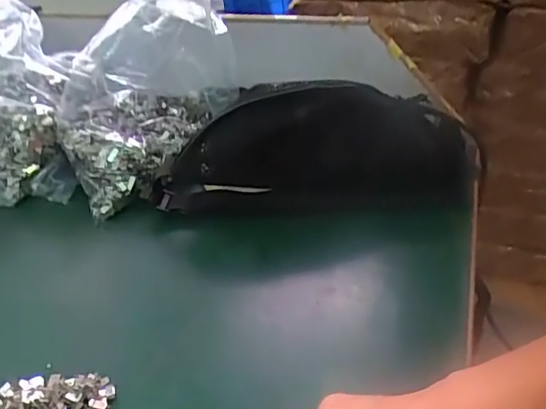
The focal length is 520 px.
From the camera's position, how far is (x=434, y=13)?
1094mm

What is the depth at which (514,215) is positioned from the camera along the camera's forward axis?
1.329m

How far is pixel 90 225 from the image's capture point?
1.708ft

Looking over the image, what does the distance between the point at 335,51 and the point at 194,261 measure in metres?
0.292

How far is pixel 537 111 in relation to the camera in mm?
1186

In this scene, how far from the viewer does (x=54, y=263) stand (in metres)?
0.533

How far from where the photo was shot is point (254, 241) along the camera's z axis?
50.9cm

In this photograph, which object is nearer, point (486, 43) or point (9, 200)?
point (9, 200)

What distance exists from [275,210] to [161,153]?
0.137 meters

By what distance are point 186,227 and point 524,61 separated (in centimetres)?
93.3

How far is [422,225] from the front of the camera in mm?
512

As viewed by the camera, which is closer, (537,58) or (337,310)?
(337,310)

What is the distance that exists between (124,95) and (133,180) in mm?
113

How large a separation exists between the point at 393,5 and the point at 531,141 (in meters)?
0.453

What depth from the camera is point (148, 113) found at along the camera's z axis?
58.3 cm

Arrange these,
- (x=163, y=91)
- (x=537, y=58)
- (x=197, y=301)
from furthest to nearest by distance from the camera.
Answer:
(x=537, y=58)
(x=163, y=91)
(x=197, y=301)

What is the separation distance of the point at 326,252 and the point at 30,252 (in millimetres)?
299

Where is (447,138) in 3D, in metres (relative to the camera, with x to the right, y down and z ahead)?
(0.171, -0.064, 0.511)

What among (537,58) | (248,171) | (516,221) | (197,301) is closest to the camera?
(248,171)

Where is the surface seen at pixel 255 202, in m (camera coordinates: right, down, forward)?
(-0.017, -0.002, 0.509)

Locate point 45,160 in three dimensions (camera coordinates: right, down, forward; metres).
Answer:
(-0.244, -0.048, 0.563)

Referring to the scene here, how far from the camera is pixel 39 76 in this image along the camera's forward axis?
0.579 meters

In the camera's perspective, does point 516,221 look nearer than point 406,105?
No
